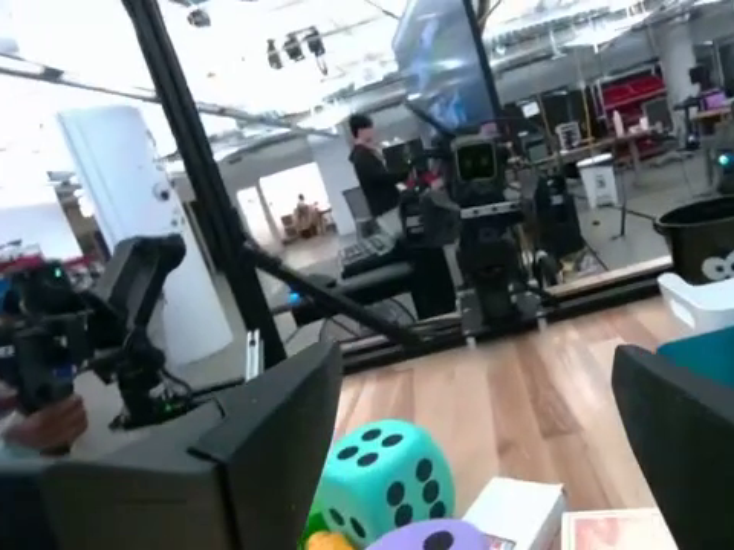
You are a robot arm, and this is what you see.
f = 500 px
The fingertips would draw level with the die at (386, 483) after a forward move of 18 cm.
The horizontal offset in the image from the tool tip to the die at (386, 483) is 4 cm left.
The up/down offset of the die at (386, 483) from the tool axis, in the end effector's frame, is 20 cm down.
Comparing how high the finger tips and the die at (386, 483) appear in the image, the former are higher.
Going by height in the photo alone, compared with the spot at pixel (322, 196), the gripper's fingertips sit lower.
